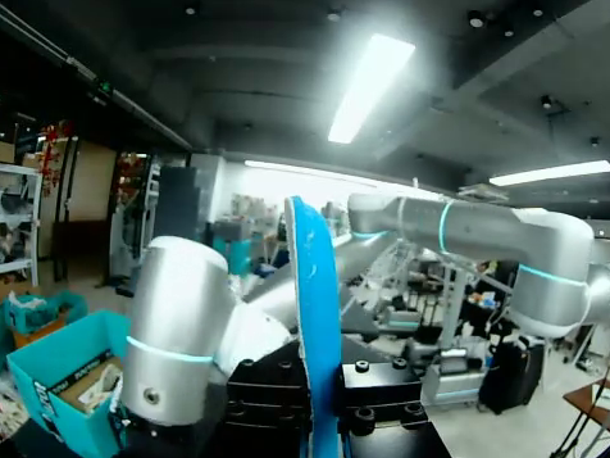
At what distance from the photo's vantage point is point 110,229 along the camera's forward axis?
3.48 meters

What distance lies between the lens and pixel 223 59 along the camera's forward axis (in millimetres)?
2613

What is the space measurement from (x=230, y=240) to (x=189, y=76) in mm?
2630

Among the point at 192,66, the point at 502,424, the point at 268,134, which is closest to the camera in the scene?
the point at 502,424

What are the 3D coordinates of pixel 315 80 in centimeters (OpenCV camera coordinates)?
(10.2, -172.7, 281.2)

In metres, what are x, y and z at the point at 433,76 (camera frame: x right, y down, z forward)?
(1.202, -1.487, 2.092)

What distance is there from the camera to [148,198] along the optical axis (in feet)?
12.20

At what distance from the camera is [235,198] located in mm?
5088

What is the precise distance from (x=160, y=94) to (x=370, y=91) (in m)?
2.82

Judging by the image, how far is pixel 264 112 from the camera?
3.97 meters

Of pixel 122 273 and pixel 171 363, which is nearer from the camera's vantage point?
pixel 171 363

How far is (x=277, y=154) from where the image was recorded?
15.607 feet

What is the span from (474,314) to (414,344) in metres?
0.59

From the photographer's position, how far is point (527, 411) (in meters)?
1.22

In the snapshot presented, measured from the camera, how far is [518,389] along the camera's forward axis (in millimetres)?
1307

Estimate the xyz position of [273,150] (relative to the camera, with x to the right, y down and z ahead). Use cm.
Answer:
(-57.7, -141.6, 476.3)

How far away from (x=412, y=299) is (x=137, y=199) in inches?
176.87

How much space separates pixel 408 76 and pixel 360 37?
60.8 centimetres

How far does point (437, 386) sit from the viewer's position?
4.853ft

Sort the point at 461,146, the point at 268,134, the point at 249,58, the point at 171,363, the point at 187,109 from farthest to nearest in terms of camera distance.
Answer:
the point at 268,134, the point at 187,109, the point at 461,146, the point at 249,58, the point at 171,363

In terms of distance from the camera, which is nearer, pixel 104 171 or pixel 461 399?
pixel 461 399

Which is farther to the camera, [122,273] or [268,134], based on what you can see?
[268,134]

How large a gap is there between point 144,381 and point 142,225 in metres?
4.18
